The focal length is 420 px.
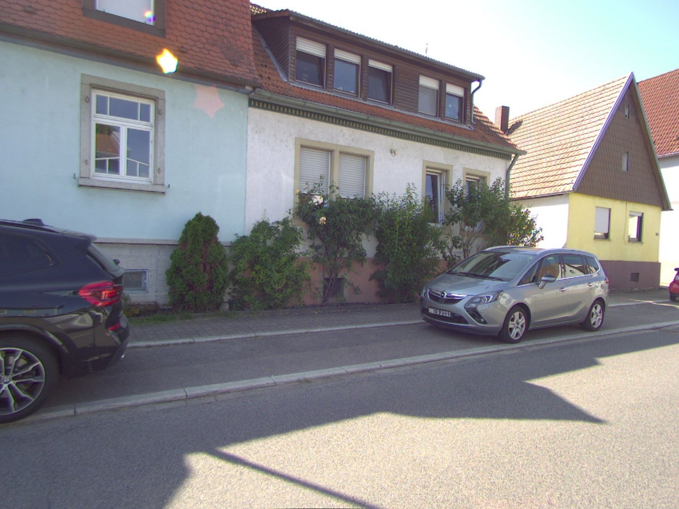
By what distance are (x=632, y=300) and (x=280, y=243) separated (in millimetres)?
11861

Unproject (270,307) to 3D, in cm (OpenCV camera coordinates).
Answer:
(-145, 106, 868)

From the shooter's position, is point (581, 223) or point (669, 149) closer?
point (581, 223)

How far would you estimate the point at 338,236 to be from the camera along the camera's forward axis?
33.2 feet

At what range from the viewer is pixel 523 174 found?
18.1 m

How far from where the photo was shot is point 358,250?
1043 centimetres

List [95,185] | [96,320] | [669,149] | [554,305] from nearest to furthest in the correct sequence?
[96,320]
[95,185]
[554,305]
[669,149]

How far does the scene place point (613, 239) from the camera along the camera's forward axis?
17.6 meters

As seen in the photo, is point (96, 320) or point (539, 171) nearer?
point (96, 320)

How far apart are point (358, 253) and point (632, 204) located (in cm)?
1457

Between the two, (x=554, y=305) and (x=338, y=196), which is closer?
(x=554, y=305)

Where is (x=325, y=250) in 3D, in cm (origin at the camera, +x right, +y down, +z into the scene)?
(-36, -10, 1014)

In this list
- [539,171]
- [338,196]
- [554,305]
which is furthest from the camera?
[539,171]

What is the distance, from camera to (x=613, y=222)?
17.6 m

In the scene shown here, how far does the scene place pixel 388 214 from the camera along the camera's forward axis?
34.2ft

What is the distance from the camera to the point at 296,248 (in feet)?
32.3

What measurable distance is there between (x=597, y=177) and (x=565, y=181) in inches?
78.6

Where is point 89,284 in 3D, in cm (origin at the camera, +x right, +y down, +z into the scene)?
(-229, 26, 372)

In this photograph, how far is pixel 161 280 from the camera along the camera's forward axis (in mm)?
8182

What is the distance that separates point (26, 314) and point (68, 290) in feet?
1.15

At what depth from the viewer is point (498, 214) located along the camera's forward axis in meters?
11.6

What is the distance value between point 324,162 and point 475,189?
15.1 feet

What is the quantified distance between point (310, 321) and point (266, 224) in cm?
264
